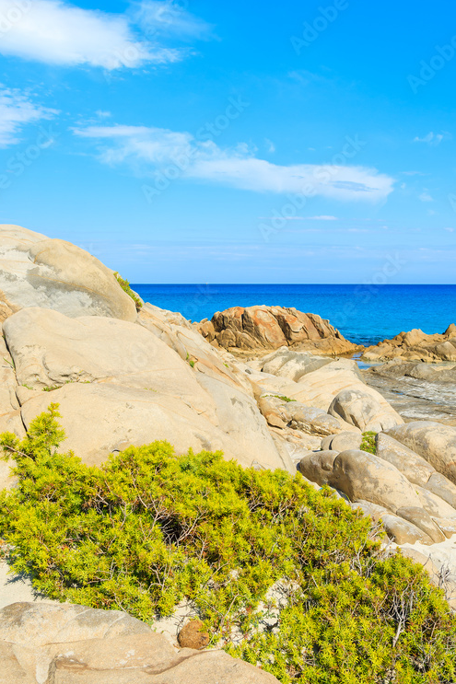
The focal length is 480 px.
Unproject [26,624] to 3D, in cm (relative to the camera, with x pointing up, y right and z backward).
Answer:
(-256, -182, -445)

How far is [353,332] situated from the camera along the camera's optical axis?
5889 centimetres

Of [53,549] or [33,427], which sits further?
[33,427]

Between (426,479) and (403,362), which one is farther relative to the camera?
(403,362)

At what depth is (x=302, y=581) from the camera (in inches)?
221

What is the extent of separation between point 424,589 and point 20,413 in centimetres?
591

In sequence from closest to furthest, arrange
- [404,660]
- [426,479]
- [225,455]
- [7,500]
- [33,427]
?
1. [404,660]
2. [7,500]
3. [33,427]
4. [225,455]
5. [426,479]

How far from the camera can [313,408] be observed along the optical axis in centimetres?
1636

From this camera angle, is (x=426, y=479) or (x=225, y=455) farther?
(x=426, y=479)

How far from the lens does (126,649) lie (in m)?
4.14

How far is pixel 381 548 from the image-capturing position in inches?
249

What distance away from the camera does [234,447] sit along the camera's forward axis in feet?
27.5

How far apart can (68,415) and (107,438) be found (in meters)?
0.68

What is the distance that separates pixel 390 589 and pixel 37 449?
15.6 ft

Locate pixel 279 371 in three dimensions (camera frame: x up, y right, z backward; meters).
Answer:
(-1.54, 2.69, -24.97)

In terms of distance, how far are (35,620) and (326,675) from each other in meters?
2.75

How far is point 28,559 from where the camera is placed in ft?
17.1

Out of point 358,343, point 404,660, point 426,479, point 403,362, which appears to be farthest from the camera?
point 358,343

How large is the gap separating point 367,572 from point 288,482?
1.53 metres

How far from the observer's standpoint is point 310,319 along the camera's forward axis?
43575 mm

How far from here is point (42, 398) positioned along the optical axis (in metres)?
7.47

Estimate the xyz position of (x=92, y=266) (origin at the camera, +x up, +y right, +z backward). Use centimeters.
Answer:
(195, -350, -1266)

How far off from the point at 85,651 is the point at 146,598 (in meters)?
0.87
